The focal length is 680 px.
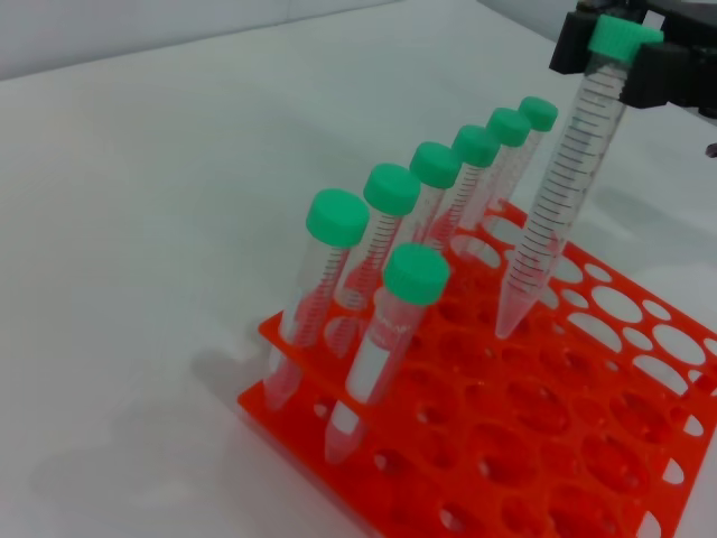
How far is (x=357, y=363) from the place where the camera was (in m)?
0.249

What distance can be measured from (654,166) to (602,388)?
1.337ft

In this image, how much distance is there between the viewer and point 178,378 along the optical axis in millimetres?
306

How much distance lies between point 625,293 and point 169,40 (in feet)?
1.281

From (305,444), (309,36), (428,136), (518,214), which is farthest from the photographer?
(309,36)

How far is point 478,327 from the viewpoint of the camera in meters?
0.331

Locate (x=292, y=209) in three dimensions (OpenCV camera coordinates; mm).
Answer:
(-37, -40, 431)

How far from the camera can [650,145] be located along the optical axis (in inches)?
27.71

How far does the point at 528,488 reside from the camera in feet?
0.831

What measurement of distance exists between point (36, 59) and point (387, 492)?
1.217 ft

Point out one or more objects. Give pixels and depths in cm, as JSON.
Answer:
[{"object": "rack", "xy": [280, 420], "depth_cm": 29.4}, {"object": "tube", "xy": [555, 213], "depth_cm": 29.3}]

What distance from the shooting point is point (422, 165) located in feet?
0.933

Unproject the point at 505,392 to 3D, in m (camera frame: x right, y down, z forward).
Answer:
(0.069, 0.054, 0.305)

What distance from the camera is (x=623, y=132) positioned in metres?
0.708

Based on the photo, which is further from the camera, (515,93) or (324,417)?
(515,93)

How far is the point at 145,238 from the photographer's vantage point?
36.8cm

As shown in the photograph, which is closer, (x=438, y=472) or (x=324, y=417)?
(x=438, y=472)

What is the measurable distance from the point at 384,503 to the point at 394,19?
1.991ft
